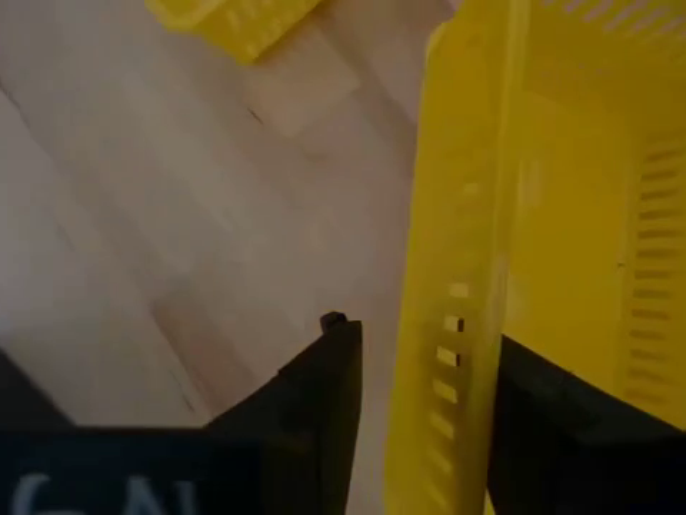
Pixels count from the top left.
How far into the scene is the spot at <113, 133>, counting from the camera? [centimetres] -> 21.9 centimetres.
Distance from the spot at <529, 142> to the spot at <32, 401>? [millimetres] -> 227 millimetres.
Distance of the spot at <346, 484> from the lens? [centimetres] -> 8.4 centimetres.
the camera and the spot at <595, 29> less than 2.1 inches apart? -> No.
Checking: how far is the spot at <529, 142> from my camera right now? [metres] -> 0.159 metres.
